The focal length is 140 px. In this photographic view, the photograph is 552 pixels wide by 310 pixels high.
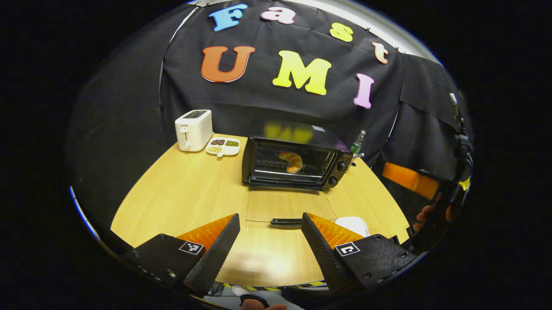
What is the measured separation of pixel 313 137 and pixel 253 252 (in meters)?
0.39

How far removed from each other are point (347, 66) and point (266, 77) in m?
0.54

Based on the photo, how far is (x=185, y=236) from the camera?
0.08 metres

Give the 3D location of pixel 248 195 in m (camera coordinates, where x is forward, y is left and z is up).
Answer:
(0.384, 0.080, -0.122)

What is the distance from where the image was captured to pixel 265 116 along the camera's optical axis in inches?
29.69

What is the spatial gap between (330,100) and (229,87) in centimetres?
59.6

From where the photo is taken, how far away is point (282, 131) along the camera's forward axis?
0.40 m

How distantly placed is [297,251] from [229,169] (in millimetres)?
369

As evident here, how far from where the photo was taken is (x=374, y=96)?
66.7cm

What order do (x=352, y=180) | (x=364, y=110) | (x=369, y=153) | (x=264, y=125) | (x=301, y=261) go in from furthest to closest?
(x=369, y=153) → (x=364, y=110) → (x=352, y=180) → (x=264, y=125) → (x=301, y=261)

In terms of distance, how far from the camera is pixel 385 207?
0.40m

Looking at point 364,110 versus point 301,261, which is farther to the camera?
point 364,110

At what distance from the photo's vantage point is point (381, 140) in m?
0.82

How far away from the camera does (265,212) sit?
341 millimetres

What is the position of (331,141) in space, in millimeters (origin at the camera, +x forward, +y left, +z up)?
(400, -175, 59)

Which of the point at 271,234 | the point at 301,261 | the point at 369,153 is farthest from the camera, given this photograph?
the point at 369,153

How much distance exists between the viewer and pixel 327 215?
1.158ft

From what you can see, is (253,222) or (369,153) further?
(369,153)

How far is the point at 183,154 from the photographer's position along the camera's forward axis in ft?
1.59

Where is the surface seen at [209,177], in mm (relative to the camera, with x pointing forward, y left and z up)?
(417, 218, -70)

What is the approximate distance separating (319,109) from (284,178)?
22.88 inches

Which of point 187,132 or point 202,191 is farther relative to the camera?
point 187,132

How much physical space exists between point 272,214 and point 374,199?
0.42 meters
